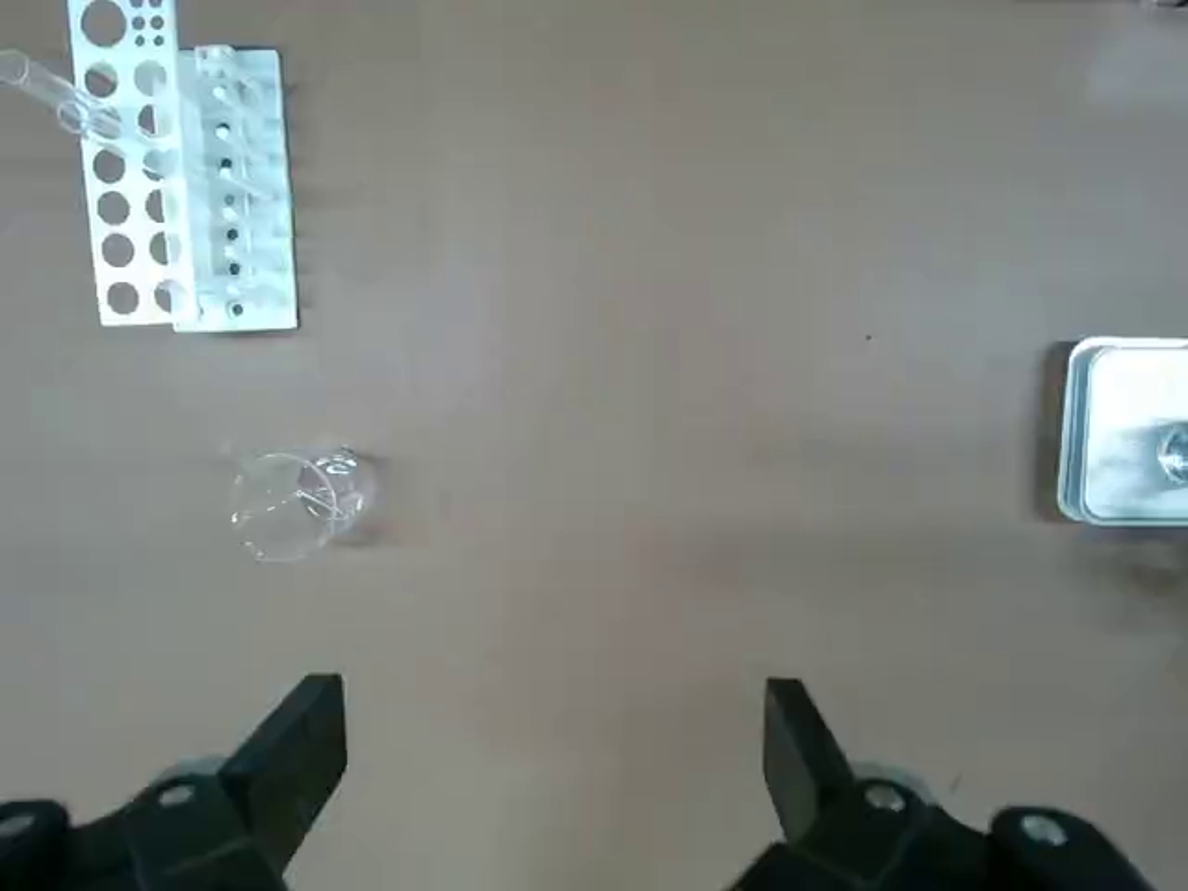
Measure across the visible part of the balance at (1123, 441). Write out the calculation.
Real size ≈ 14.8 cm
Endpoints: (1123, 338), (1123, 526)
Size in the image = 526 - 338 = 188 px
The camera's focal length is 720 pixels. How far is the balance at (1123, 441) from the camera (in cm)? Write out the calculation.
Depth = focal length × real size / size in the image = 720 × 14.8 / 188 = 56.7 cm
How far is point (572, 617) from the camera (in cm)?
61.8
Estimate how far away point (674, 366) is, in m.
0.597
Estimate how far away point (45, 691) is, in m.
0.631
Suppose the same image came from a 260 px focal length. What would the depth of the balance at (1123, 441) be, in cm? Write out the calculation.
Depth = focal length × real size / size in the image = 260 × 14.8 / 188 = 20.5 cm
